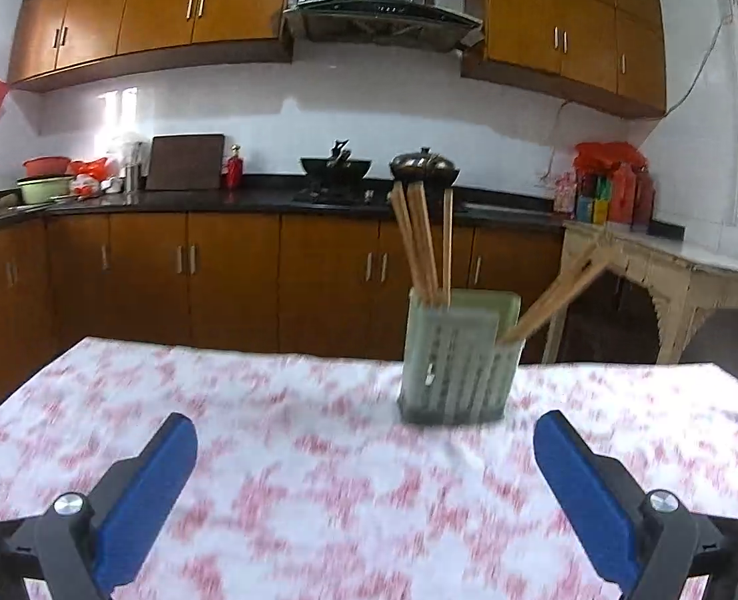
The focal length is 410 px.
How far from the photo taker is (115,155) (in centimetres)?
180.6

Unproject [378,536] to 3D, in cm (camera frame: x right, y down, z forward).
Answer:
(0.8, 18.9, 28.8)

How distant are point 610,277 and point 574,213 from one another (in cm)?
51.8

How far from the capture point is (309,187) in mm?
1915

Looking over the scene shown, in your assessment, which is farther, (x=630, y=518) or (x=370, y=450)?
(x=370, y=450)

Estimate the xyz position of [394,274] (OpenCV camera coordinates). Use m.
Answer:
(0.100, -0.099, 1.602)

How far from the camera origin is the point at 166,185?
1.873 meters

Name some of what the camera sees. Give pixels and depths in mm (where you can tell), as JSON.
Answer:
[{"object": "dark counter", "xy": [261, 197]}, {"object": "red-and-white patterned cloth", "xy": [301, 536], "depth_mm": 281}, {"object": "table", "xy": [301, 569], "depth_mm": 249}, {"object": "pale green slotted holder", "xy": [458, 362], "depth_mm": 423}, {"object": "cutting board", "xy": [186, 162], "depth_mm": 1865}, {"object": "lidded pot", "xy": [425, 165], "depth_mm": 1661}]

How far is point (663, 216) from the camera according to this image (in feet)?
5.807

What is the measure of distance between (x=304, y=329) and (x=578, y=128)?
1.875m

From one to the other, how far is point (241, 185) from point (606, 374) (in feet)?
6.125

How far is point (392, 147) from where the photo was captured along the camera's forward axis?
198.2 centimetres

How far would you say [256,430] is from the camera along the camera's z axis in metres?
0.409

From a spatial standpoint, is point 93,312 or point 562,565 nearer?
point 562,565

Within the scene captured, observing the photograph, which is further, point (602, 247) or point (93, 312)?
point (93, 312)

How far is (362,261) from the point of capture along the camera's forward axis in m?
1.576

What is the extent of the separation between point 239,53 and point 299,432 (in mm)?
1854

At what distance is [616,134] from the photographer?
6.614 ft
